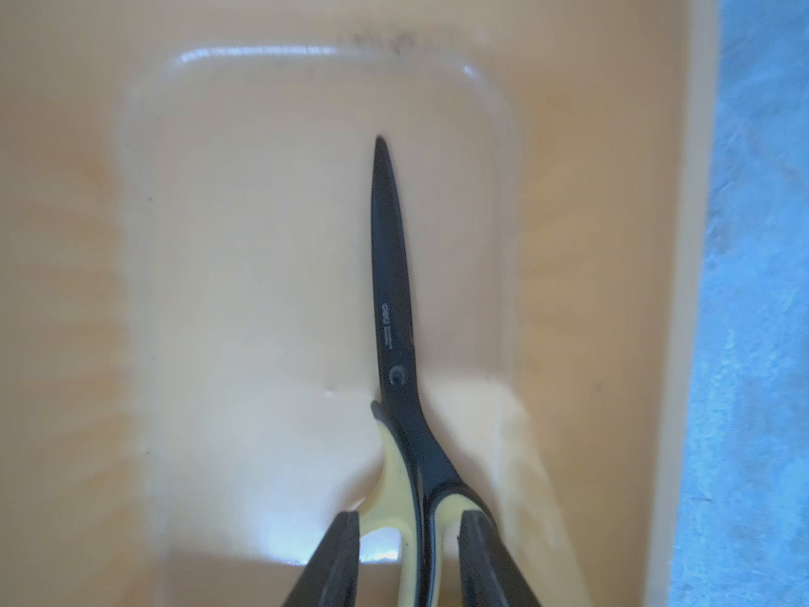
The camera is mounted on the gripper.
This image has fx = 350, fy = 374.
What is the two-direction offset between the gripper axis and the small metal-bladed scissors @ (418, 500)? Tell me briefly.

Shift 0.2 cm right and 2.4 cm down.

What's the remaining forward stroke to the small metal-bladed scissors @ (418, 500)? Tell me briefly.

Still 2.6 cm.

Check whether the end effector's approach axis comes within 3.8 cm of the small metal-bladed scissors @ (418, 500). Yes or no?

yes

